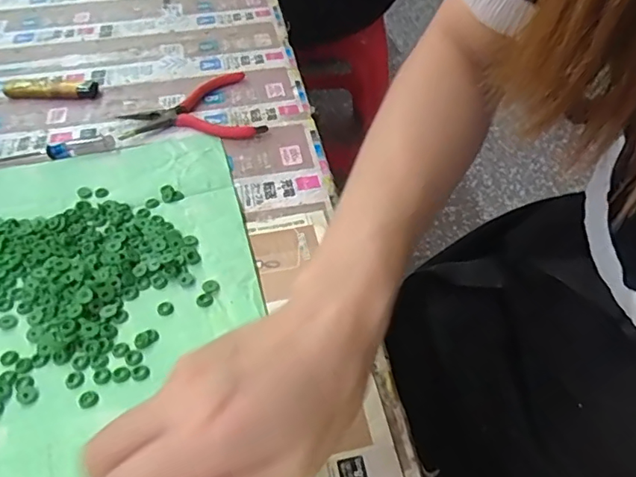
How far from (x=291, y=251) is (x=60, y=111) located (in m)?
0.259

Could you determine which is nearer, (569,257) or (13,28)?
(569,257)

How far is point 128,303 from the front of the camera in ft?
1.055

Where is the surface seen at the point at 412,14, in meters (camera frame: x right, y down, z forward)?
(0.395, -0.937, 2.224)

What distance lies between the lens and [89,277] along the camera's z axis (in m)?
0.328

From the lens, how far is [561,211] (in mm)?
411

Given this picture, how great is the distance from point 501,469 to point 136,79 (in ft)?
1.451

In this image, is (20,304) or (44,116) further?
(44,116)

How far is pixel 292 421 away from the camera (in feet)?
0.617

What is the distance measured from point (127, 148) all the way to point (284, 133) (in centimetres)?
12.6

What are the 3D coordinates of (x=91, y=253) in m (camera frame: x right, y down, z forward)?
(-0.146, 0.010, 0.341)

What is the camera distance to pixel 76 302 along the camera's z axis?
0.312m

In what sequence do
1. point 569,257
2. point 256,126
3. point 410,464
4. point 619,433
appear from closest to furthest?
point 410,464 < point 619,433 < point 569,257 < point 256,126

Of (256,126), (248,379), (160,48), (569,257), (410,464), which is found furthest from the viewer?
(160,48)

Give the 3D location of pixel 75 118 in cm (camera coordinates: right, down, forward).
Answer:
(-20.6, -10.2, 44.9)

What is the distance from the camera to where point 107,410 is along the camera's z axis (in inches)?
10.91

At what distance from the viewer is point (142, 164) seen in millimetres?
409

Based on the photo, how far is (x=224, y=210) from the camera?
0.374m

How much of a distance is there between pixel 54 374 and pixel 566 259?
1.058ft

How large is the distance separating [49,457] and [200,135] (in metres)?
0.261

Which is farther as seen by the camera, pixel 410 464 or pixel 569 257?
pixel 569 257

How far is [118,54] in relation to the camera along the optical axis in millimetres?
524
